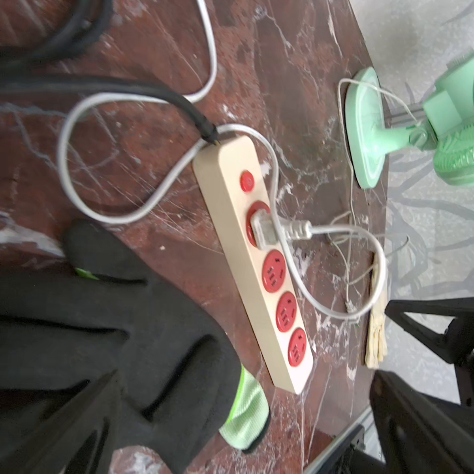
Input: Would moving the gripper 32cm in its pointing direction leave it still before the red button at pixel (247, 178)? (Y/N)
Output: N.
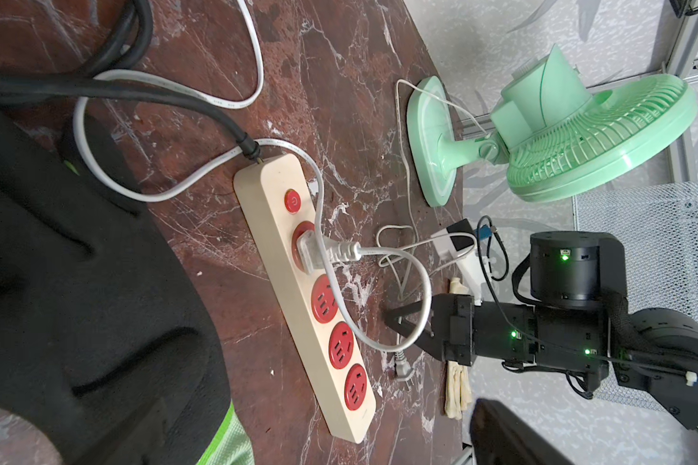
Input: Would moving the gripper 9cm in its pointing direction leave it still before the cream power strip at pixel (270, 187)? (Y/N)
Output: Y.
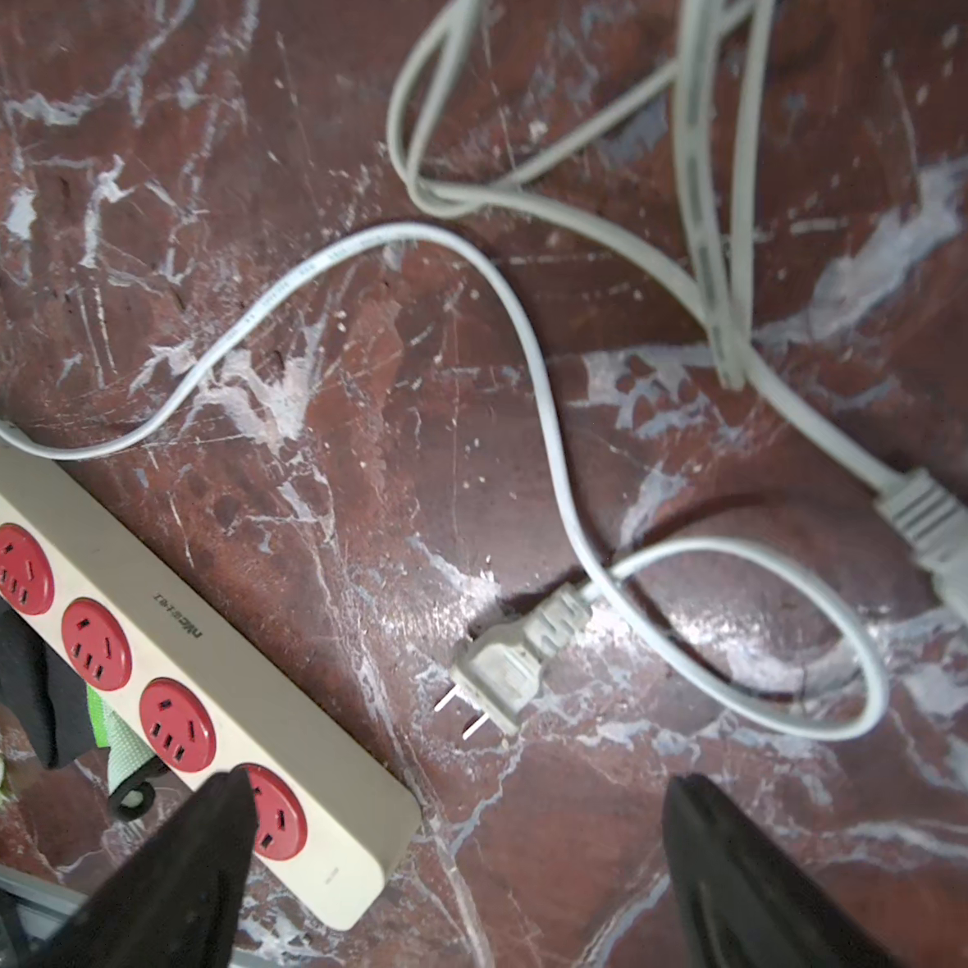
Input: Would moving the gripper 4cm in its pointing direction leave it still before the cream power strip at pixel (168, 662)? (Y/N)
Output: Y.
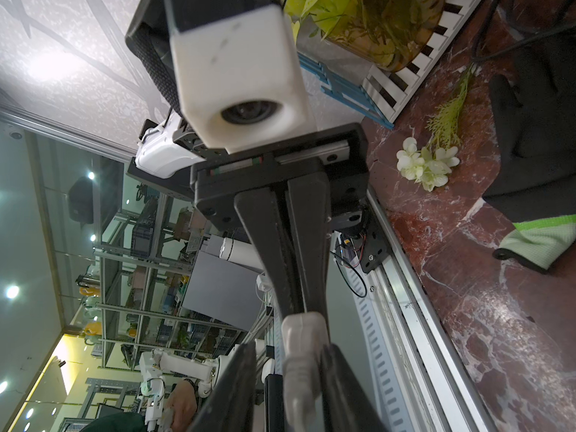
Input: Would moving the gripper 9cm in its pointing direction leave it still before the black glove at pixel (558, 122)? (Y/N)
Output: Y.
